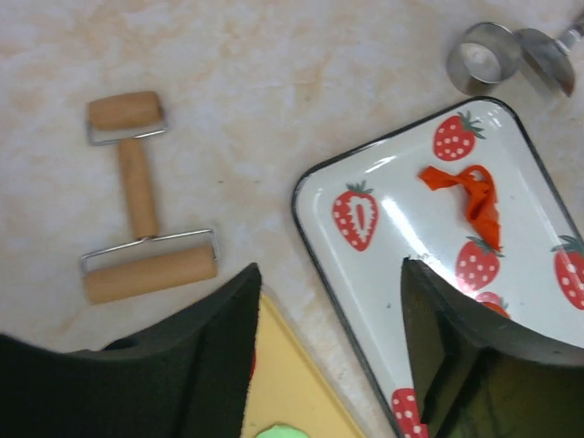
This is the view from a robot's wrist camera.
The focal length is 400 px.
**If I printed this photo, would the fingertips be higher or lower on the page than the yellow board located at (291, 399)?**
higher

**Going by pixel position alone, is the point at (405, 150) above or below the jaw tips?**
above

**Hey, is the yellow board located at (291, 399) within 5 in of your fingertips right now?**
no

